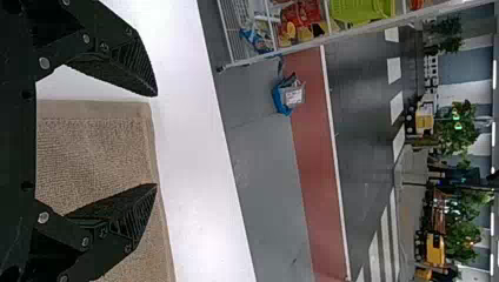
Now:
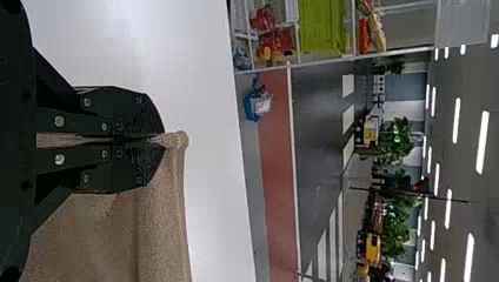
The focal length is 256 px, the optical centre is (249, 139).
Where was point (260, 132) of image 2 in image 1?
[294, 126]
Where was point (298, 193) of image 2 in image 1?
[342, 192]
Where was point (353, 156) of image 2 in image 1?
[405, 148]
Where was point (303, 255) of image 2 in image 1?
[352, 259]
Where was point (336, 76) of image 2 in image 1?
[379, 61]
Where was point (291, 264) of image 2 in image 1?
[338, 272]
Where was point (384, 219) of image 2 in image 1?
[446, 217]
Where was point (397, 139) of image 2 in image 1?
[458, 126]
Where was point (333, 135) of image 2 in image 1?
[380, 126]
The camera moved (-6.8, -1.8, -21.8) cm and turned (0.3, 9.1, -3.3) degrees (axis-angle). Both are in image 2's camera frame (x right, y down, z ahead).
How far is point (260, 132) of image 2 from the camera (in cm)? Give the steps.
Match in image 1: (294, 126)
Lens distortion: small
Corrected for the turn = (294, 126) rotated by (-0.3, -9.1, 3.3) degrees = (254, 129)
Shift in x = 254 - 260 = -6 px, too small to triangulate
Estimated depth ≈ 245.0 cm
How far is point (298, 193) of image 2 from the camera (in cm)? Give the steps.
Match in image 1: (342, 192)
Lens distortion: small
Corrected for the turn = (342, 192) rotated by (-0.3, -9.1, 3.3) degrees = (295, 195)
Shift in x = 295 - 298 = -3 px, too small to triangulate
Estimated depth ≈ 347.8 cm
